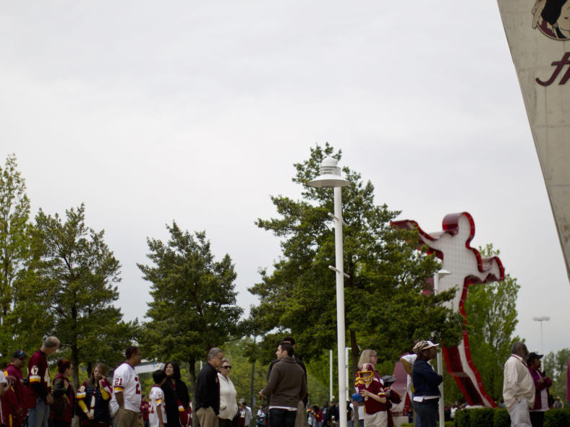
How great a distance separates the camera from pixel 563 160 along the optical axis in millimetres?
21297

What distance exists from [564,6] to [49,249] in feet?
64.1

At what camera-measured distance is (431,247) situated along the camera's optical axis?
32.1 meters

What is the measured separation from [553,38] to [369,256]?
782 cm

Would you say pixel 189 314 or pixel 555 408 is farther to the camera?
pixel 189 314

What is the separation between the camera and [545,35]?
2163cm

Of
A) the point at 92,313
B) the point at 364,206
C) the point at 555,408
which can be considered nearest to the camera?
the point at 555,408

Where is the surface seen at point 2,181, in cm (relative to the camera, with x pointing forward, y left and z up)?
(3412, 1152, 130)

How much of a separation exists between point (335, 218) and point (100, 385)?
654cm

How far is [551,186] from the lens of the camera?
21306mm

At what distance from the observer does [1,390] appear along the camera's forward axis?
13267 mm

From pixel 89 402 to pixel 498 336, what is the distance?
130 feet

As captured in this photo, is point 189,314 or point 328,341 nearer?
point 328,341

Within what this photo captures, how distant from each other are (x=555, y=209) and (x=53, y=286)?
57.0 ft

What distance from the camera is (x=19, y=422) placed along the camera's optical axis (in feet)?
45.6

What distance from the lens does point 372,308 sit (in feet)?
75.0

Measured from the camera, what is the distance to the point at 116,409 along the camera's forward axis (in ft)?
47.2

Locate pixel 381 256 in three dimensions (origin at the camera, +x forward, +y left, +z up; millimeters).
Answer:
(24522, -2811, -1242)

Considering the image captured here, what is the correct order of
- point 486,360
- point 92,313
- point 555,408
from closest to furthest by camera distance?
point 555,408 → point 92,313 → point 486,360

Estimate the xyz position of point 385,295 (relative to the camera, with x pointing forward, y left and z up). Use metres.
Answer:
(24.00, -2.85, -2.35)

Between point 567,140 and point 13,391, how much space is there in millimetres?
14673

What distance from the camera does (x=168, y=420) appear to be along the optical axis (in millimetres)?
14367

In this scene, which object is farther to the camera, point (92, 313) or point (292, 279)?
point (92, 313)
